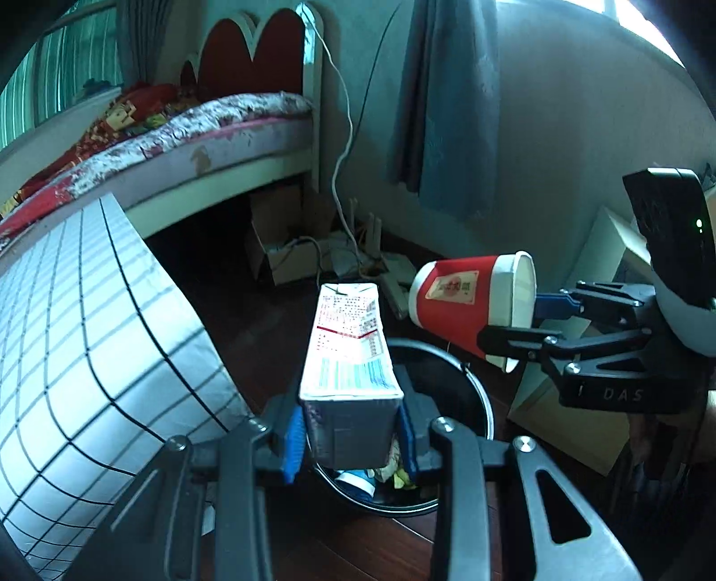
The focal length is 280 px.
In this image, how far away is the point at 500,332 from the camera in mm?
136

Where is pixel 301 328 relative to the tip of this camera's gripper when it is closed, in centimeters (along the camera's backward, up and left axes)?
(-57.9, -2.8, 12.6)

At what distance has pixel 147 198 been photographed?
505 millimetres

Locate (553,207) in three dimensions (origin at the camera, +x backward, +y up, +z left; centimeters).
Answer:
(-52.4, 24.8, -51.9)

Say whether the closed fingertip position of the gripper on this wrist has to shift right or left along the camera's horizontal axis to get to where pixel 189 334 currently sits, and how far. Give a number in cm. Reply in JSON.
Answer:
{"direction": "left", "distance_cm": 9.5}

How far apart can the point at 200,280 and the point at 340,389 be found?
90.6 centimetres

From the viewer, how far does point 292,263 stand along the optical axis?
0.789 metres

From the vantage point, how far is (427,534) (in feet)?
1.161

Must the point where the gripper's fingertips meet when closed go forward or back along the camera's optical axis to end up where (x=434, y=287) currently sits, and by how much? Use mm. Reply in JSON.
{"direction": "forward", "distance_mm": 48}

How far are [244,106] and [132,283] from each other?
2.429ft

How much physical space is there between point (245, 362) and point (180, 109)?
1254 millimetres

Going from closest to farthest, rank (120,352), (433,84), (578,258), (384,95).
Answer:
(120,352) → (433,84) → (578,258) → (384,95)

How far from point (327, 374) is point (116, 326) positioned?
0.467 ft

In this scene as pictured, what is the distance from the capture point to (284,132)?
2.397 feet

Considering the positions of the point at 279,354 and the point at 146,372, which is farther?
the point at 279,354

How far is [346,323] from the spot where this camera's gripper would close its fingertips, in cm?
2.6

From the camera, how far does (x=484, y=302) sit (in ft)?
0.478

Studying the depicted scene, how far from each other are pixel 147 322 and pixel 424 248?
2.781ft

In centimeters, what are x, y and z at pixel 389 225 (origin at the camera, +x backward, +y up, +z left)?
(-91.6, 27.3, -13.9)

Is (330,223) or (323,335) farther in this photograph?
(330,223)

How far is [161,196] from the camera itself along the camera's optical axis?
0.535 meters

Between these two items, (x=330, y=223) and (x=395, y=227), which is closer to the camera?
(x=330, y=223)

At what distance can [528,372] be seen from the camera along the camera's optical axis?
0.573 m

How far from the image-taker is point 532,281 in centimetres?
15.6

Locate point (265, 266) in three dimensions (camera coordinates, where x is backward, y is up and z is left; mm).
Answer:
(-803, 116, 258)

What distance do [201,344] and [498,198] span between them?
749mm

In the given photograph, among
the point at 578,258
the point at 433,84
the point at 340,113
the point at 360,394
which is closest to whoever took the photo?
the point at 360,394
